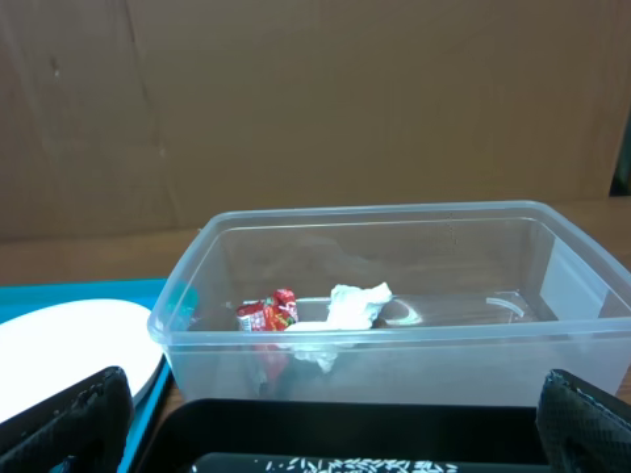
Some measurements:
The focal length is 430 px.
**Question:** camera to pixel <380, 431> distance pls
Use mm. A rough figure will do. Tell me briefly.
**Answer:** 252mm or so.

**Question:** Find the depth of pixel <308, 59>. Use mm. A rough figure will do. Answer in a sentence.
**Answer:** The camera is 521mm from pixel <308, 59>.

**Question:** how far between pixel <433, 385> and pixel <112, 277>
Use mm. A rough figure will do. Tell me briefly.
**Answer:** Around 396mm, point to point.

